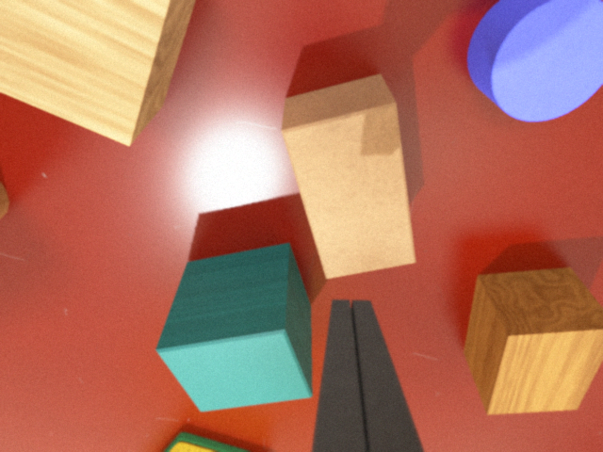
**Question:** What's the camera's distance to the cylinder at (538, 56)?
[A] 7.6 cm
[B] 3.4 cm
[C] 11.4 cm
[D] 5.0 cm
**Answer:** C

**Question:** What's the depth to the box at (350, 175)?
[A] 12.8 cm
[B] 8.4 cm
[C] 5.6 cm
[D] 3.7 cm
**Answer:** A

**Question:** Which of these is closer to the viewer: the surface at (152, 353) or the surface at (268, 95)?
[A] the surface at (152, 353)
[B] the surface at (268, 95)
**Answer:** B

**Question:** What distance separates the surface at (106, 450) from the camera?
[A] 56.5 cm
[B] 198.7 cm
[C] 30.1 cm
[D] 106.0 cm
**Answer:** C

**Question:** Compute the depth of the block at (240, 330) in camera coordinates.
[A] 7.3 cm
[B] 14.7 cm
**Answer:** B

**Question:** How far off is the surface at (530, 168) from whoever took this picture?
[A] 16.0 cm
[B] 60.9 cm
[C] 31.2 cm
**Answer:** A

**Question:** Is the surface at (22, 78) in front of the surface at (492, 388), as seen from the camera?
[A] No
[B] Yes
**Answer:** B

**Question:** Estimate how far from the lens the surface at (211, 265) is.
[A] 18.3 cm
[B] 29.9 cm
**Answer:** A

